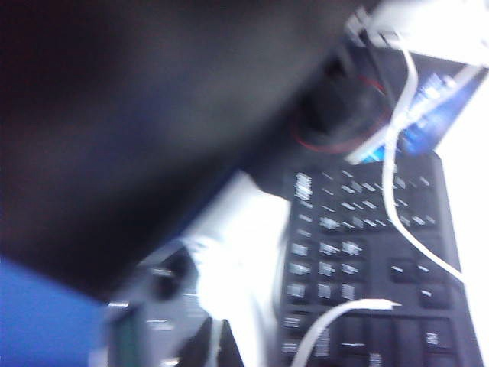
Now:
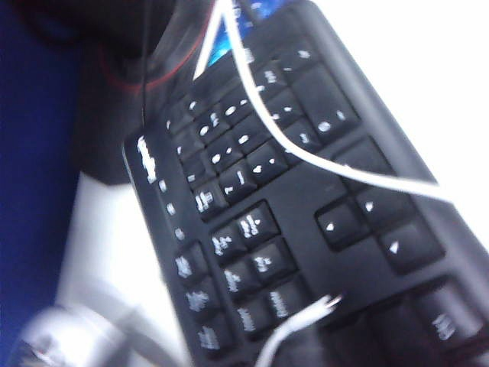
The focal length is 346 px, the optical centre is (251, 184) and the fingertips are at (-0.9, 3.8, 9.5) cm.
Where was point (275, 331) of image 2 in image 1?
[342, 304]
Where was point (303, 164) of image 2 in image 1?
[398, 233]
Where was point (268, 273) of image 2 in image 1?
[352, 276]
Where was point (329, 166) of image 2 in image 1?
[412, 240]
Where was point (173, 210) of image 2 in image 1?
[308, 219]
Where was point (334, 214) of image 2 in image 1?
[402, 264]
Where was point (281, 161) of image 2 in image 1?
[386, 226]
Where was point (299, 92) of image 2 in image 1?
[414, 199]
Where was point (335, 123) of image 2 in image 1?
[426, 222]
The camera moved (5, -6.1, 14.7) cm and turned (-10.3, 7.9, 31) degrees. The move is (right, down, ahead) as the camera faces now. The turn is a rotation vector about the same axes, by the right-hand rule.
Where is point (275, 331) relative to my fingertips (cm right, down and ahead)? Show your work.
Same point in image 1: (342, 304)
Lens distortion: small
With the camera's turn undone = (342, 304) rotated by (10.3, -7.9, -31) degrees = (322, 191)
Parallax in y = 191 - 331 = -140 px
Pixels from centre = 191 - 184 = 7 px
Depth = (focal length · move down - pixels from centre · move ahead) / parallax = (346 · (-6.1) - 7 · 14.7) / (-140) = (-2110.6 - 102.9) / (-140) = -2213.5 / (-140) = 15.8 cm
Right of the camera = (x - centre x) · depth / focal length = (275 - 251) · 15.8 / 346 = 1.1 cm
Down from the camera = (y - centre y) · depth / focal length = (331 - 184) · 15.8 / 346 = 6.7 cm
From the fingertips = (right, down, depth) - fingertips = (1.1, 6.7, 15.8) - (-0.9, 3.8, 9.5) = (2.0, 2.9, 6.3) cm
Is that point where the fingertips would close? no
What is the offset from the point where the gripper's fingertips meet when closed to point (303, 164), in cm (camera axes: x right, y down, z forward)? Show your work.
Same point in image 1: (398, 233)
Lens distortion: small
With the camera's turn undone = (398, 233) rotated by (10.3, -7.9, -31) degrees = (335, 105)
Parallax in y = 105 - 164 = -59 px
Pixels from centre = 105 - 184 = -79 px
Depth = (focal length · move down - pixels from centre · move ahead) / parallax = (346 · (-6.1) - (-79) · 14.7) / (-59) = (-2110.6 - (-1161.3)) / (-59) = -949.3 / (-59) = 16.1 cm
Right of the camera = (x - centre x) · depth / focal length = (303 - 251) · 16.1 / 346 = 2.4 cm
Down from the camera = (y - centre y) · depth / focal length = (164 - 184) · 16.1 / 346 = -0.9 cm
From the fingertips = (right, down, depth) - fingertips = (2.4, -0.9, 16.1) - (-0.9, 3.8, 9.5) = (3.3, -4.7, 6.6) cm
Is that point where the fingertips would close? no
